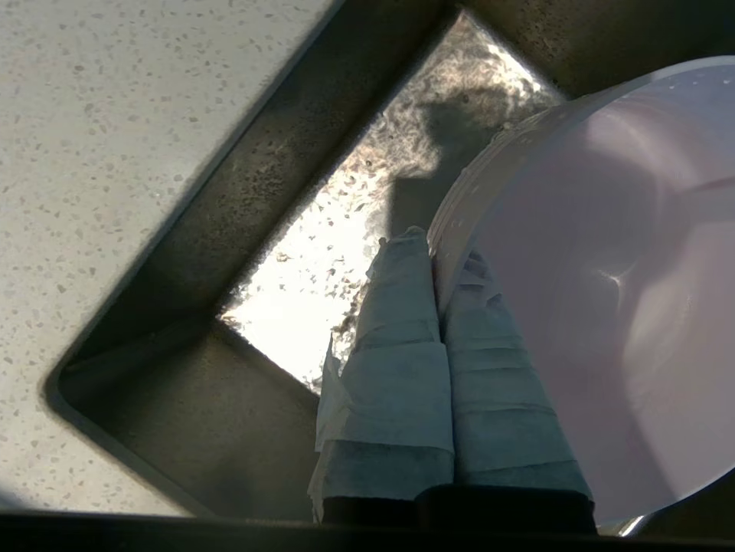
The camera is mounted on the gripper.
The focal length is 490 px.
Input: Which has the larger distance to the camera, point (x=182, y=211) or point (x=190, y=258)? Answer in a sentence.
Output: Out of point (x=182, y=211) and point (x=190, y=258), the one further from the camera is point (x=190, y=258).
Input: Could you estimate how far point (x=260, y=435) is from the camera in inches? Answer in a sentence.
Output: The estimated depth of point (x=260, y=435) from the camera is 14.9 in.
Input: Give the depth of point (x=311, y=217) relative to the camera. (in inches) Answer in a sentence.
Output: Point (x=311, y=217) lies at roughly 17.9 in from the camera.
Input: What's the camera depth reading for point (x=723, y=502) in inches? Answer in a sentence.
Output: The camera is separated from point (x=723, y=502) by 17.2 in.
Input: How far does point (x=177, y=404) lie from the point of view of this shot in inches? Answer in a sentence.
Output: The estimated depth of point (x=177, y=404) from the camera is 13.3 in.
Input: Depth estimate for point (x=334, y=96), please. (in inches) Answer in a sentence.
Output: From the lens, point (x=334, y=96) is about 13.4 in away.
